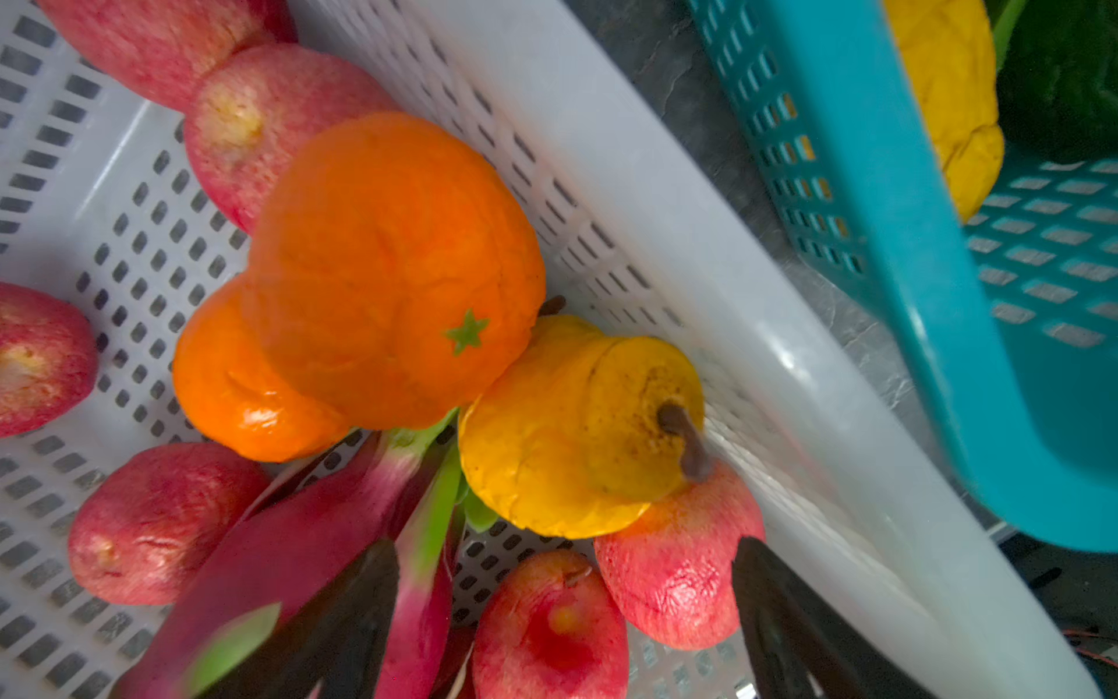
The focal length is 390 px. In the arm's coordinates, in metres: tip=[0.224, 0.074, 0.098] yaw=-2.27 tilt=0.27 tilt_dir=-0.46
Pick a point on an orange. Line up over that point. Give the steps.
Orange: at (393, 267)
Where the gripper would land: (562, 529)
Offset right in the image ≈ -0.030 m
Offset up in the image ≈ 0.066 m
Image right, in the arm's axes = (cos(yaw), sin(yaw)) = (cos(-2.27), sin(-2.27)) = (-0.644, -0.765)
Image up, in the arm's axes = (-sin(yaw), cos(yaw)) = (0.765, -0.644)
Move = offset right × image right + offset up × image up = -0.030 × (-0.644, -0.765) + 0.066 × (0.765, -0.644) = (0.070, -0.020) m
Target = tip + move = (0.224, 0.074) + (0.070, -0.020) = (0.294, 0.054) m
Distance to move = √(0.070² + (-0.020)²) = 0.073 m
Lined up to begin with (within 0.02 m)? 0.073 ≥ 0.02, so no
